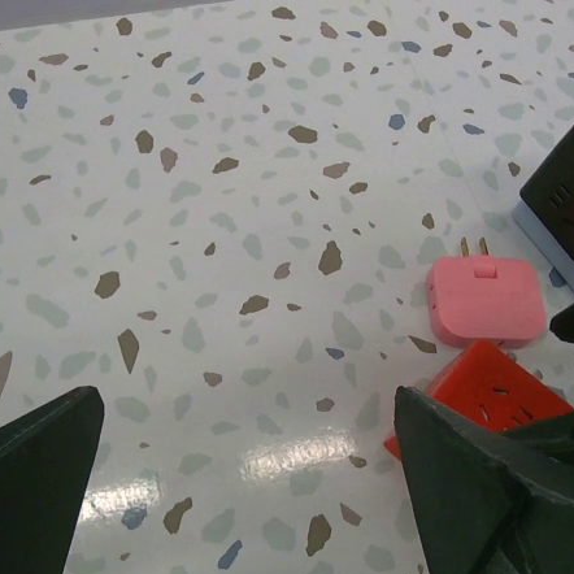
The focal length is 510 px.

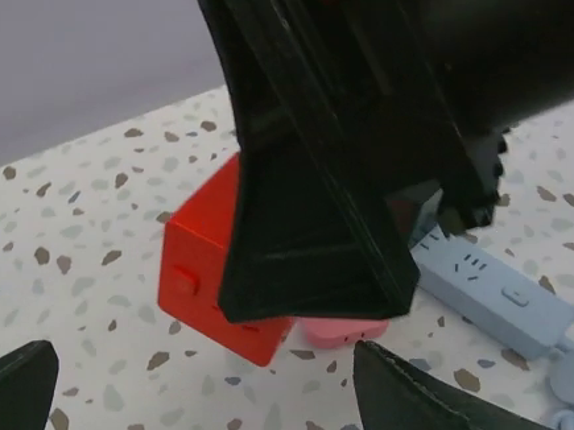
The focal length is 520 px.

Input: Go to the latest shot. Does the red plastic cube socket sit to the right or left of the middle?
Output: left
